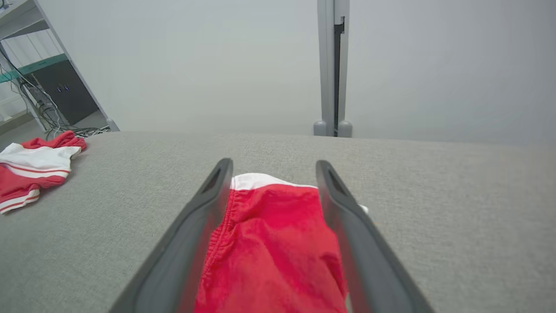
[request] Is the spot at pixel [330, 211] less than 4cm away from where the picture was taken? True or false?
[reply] False.
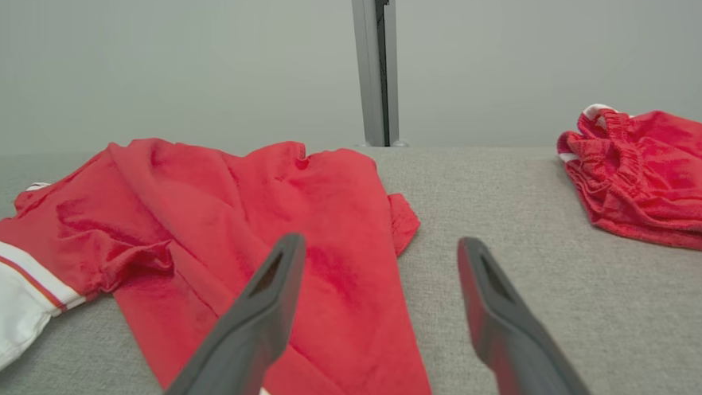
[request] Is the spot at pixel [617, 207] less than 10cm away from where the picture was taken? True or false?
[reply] False.
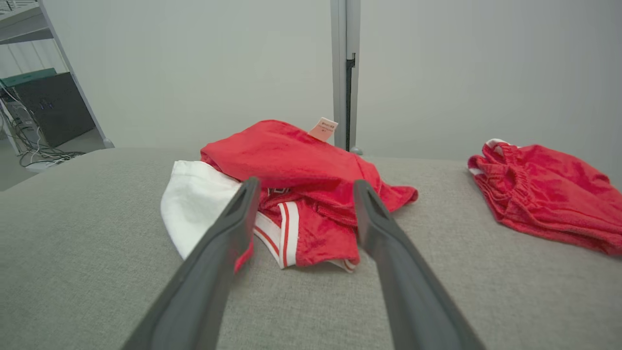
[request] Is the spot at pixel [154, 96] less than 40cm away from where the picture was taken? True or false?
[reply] False.
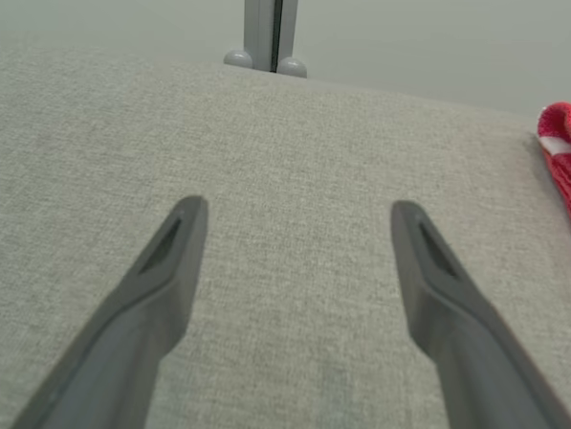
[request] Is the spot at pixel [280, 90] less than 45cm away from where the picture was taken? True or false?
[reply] True.
